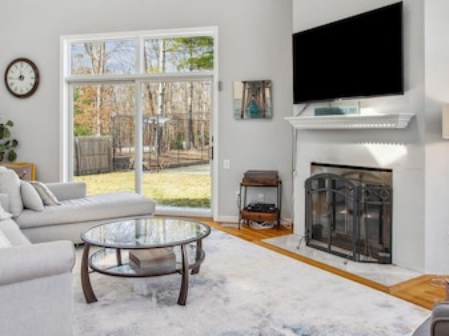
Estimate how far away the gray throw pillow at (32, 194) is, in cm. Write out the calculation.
Opposite edges: (26, 181), (35, 211)
True size ≈ 29.1 cm
Apparent size = √((35 - 26)² + (211 - 181)²) = 31 px
Focal length ≈ 400 px
Distance = focal length × true size / apparent size = 400 × 29.1 / 31 = 375.5 cm
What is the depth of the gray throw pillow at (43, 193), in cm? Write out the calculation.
Opposite edges: (34, 181), (54, 205)
True size ≈ 31.2 cm
Apparent size = √((54 - 34)² + (205 - 181)²) = 31 px
Distance = focal length × true size / apparent size = 400 × 31.2 / 31 = 402.6 cm
